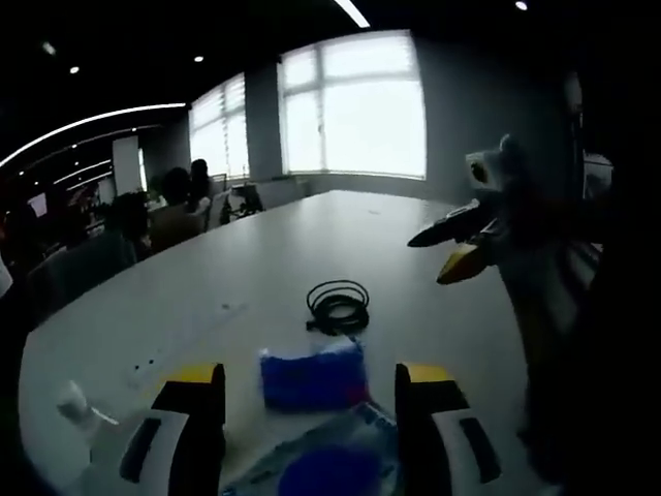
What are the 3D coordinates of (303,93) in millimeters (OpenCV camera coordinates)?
(-223, -2015, 2035)

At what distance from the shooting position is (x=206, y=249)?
2.488 ft

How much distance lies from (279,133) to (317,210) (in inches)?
76.30

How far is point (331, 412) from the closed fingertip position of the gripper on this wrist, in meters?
0.178

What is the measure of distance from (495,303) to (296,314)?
1.421ft

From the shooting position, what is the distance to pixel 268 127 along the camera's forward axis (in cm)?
242.5

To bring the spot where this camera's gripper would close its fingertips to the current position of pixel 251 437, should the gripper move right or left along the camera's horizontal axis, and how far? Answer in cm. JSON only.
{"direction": "left", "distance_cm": 8.5}

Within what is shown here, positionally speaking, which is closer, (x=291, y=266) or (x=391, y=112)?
(x=291, y=266)

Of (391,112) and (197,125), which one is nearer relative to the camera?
(391,112)

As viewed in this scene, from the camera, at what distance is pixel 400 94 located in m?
1.531

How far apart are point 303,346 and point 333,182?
2.274m

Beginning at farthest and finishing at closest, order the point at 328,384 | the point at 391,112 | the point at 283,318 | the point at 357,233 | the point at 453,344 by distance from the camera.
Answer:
the point at 391,112 → the point at 357,233 → the point at 283,318 → the point at 453,344 → the point at 328,384

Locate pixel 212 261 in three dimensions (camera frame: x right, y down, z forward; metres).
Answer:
(-0.358, -0.001, 0.652)

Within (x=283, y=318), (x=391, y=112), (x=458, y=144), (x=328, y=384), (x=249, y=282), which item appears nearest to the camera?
(x=328, y=384)

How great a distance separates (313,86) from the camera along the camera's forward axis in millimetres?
1927

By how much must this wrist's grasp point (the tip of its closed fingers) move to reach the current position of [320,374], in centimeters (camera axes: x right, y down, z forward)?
(0.1, 9.5, 13.4)

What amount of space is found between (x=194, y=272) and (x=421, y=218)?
0.929 m

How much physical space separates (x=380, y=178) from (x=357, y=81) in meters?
1.117

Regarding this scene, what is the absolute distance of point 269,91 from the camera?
215.9cm

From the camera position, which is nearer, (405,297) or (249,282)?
(405,297)

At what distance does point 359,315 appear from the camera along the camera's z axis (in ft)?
1.253

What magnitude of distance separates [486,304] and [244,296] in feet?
1.785

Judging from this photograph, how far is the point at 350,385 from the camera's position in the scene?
0.249 meters

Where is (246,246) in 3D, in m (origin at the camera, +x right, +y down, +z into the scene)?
(-0.266, -0.056, 0.738)

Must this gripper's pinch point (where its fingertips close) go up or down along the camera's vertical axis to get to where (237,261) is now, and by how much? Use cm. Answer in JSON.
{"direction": "up", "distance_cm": 5.1}

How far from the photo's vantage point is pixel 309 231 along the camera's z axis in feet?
2.663

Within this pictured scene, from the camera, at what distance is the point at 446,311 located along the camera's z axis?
372mm
